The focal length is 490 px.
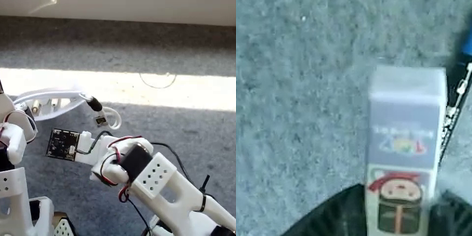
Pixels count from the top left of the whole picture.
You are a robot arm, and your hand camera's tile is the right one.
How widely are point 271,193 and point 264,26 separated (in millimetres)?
71

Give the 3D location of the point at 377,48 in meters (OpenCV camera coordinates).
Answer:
(0.010, -0.031, 0.214)

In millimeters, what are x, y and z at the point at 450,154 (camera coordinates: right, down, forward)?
(44, 17, 221)

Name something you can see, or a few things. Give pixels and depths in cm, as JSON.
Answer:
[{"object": "white eraser", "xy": [403, 144], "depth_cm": 10.8}]

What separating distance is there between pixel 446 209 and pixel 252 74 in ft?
0.402

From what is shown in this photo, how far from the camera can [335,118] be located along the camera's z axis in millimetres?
216

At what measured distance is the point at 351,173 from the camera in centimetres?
21.9

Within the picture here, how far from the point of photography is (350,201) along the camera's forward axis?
0.120m

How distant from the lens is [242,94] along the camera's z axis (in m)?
0.213

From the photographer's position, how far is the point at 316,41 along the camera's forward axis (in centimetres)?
21.3

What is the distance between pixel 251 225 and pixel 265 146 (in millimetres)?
34

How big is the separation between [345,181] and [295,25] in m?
0.071

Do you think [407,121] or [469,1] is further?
[469,1]

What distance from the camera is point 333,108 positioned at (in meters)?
0.216

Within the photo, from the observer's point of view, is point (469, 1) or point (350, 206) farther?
point (469, 1)

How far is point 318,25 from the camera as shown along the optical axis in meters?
0.212

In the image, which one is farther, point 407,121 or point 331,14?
point 331,14

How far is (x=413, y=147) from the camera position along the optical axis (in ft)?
0.355
